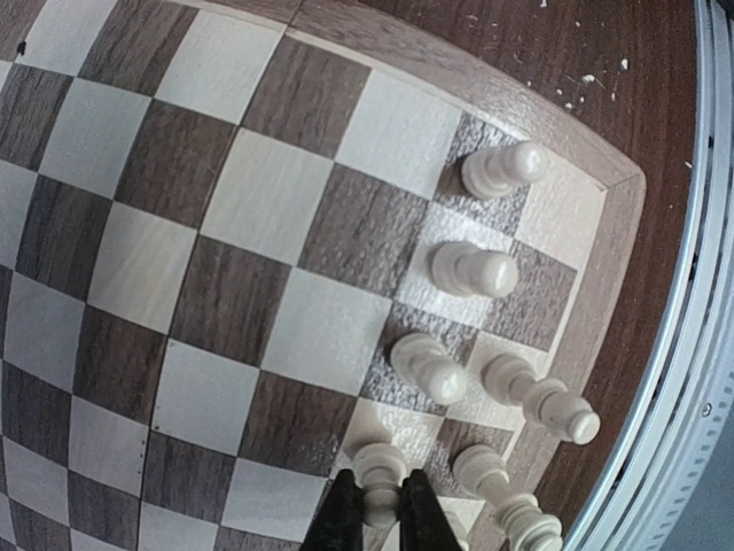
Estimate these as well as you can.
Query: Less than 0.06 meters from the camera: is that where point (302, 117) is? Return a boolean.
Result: False
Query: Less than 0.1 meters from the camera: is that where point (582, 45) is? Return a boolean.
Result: False
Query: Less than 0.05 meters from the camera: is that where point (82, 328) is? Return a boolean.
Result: False
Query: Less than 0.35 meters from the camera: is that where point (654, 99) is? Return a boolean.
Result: True
